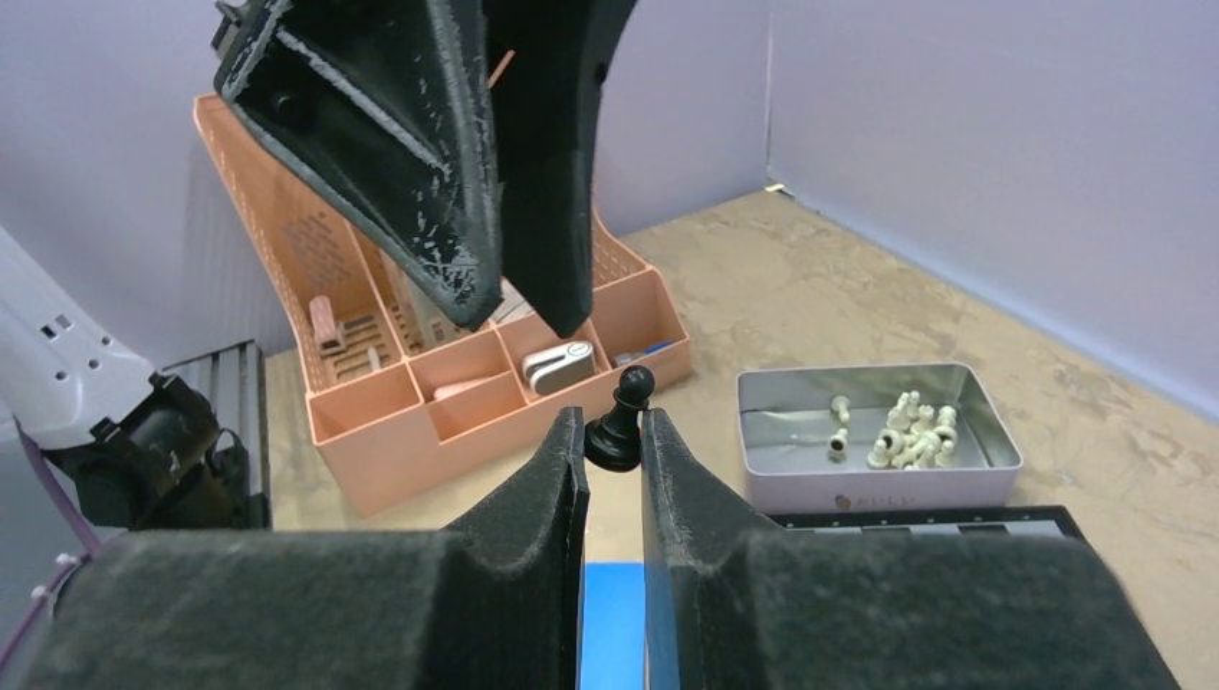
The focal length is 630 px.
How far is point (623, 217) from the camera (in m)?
0.864
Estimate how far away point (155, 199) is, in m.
0.613
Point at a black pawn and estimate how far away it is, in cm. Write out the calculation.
Pixel: (611, 431)
Edges: (608, 469), (628, 367)
Size in the image = sqrt((628 - 608)^2 + (469 - 367)^2) = 104 px
Real size: about 2.3 cm
Depth = focal length * real size / size in the image = 630 * 2.3 / 104 = 13.9 cm
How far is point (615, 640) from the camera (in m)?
0.399
